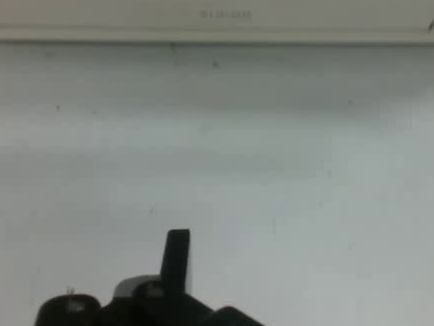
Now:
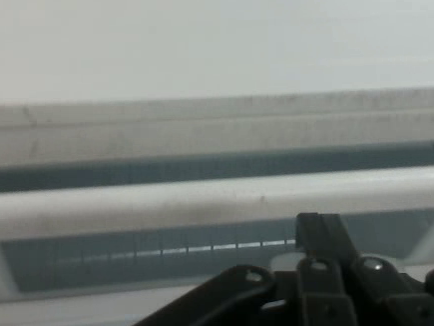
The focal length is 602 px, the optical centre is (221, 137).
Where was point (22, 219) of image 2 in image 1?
out of view
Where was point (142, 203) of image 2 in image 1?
out of view
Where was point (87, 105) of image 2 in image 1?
out of view
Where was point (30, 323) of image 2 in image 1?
[38, 25]
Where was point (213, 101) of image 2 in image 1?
out of view
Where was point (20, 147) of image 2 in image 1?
out of view
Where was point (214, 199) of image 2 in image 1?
out of view
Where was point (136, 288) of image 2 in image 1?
out of view
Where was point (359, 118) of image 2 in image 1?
out of view
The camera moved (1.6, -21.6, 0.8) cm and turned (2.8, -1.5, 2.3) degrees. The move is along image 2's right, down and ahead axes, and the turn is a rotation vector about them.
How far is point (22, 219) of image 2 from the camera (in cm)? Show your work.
Same point in image 1: out of view, so can't triangulate
Depth by eye ≈ 28.4 cm
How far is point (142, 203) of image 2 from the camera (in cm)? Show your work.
Same point in image 1: out of view, so can't triangulate
Depth by eye ≈ 29.3 cm
